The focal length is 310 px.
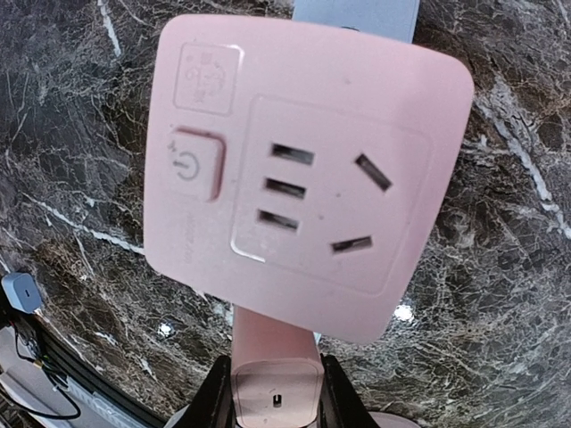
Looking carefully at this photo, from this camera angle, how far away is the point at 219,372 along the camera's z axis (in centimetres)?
8.0

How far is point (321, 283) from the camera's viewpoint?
58mm

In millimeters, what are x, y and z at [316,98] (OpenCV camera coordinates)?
(6, -19, 47)

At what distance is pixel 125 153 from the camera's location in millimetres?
166

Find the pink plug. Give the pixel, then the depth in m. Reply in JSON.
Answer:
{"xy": [277, 388], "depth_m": 0.080}

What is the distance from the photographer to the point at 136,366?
0.239 metres

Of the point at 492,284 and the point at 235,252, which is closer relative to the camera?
the point at 235,252

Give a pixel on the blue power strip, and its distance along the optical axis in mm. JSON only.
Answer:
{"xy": [358, 17], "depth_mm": 88}

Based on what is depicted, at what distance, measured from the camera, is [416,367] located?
0.158 metres

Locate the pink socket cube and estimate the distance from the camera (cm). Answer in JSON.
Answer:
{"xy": [302, 177], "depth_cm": 5.2}

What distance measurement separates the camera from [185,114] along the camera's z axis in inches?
2.14

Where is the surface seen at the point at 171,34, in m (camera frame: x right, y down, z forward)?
(-0.021, -0.035, 0.050)

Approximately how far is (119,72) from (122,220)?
9.4cm

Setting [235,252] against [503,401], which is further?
[503,401]

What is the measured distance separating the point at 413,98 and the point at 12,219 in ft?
1.176

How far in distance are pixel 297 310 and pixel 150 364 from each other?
0.763 ft

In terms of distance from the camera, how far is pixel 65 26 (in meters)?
0.151

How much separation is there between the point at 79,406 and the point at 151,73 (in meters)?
0.486

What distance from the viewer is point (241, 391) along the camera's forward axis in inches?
3.13

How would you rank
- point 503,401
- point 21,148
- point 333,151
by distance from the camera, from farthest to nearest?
point 21,148
point 503,401
point 333,151
